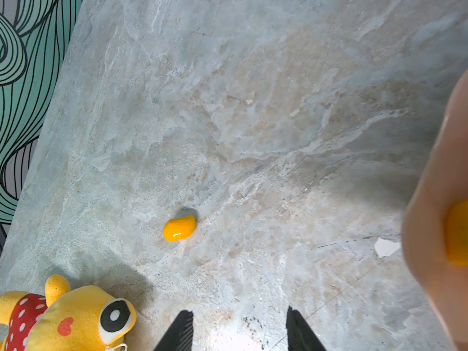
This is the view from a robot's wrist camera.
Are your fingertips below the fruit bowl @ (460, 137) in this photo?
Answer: Yes.
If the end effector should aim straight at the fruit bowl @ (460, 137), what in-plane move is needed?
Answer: About 14.2cm right and 5.5cm up.
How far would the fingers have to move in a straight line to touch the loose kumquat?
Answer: Around 16.4cm to the loose kumquat.
